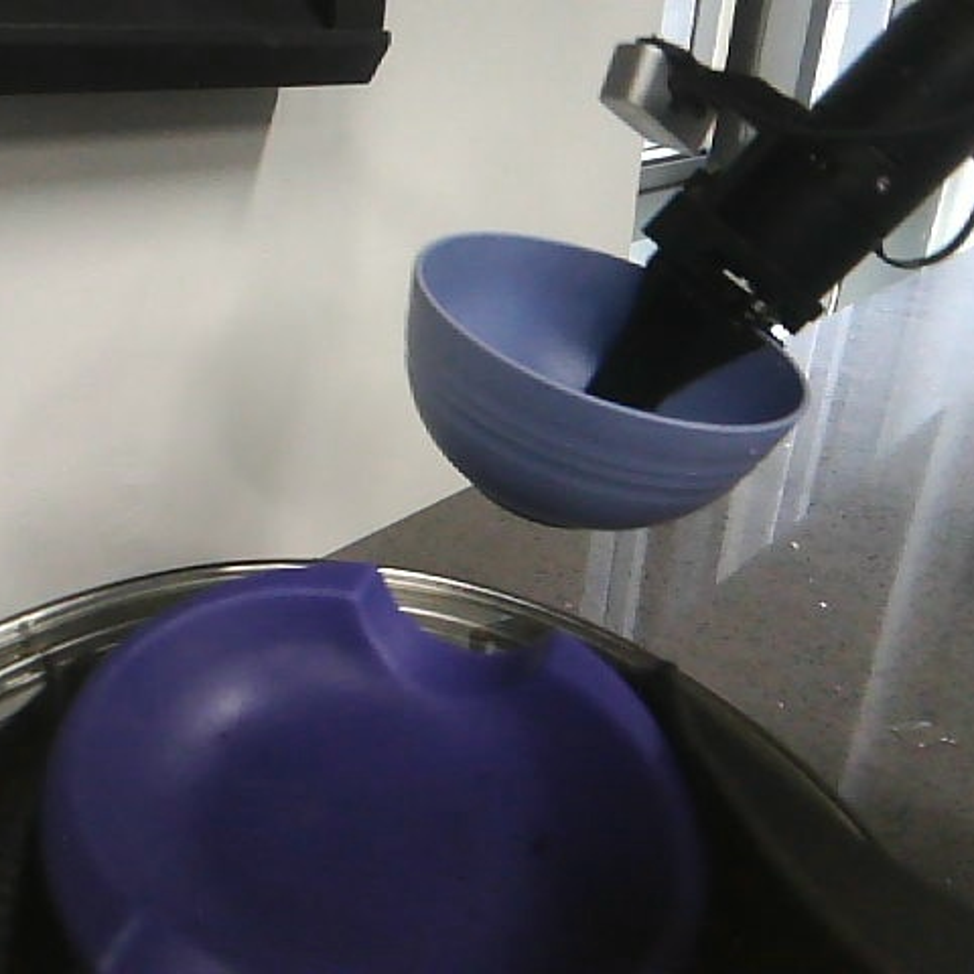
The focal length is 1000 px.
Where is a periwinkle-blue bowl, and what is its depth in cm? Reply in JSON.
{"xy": [514, 315], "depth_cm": 40.7}
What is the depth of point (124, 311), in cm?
47.9
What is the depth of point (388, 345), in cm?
62.1
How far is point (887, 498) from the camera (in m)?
0.752
